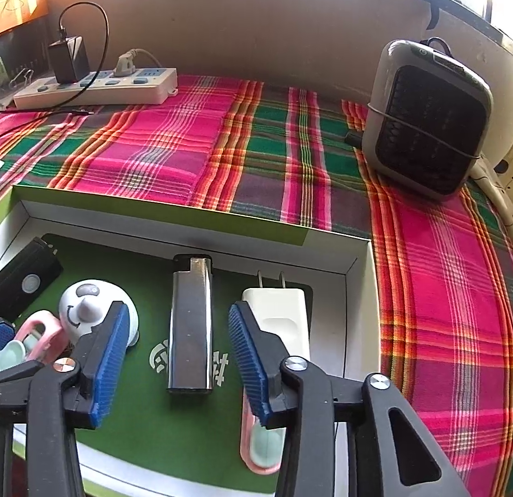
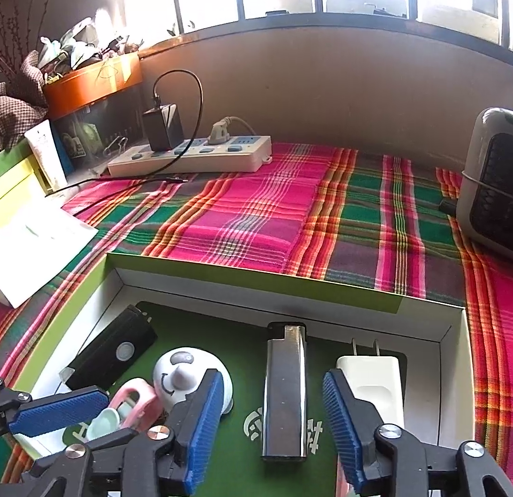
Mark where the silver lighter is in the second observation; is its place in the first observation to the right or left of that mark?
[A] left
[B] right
A
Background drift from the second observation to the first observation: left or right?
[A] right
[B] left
B
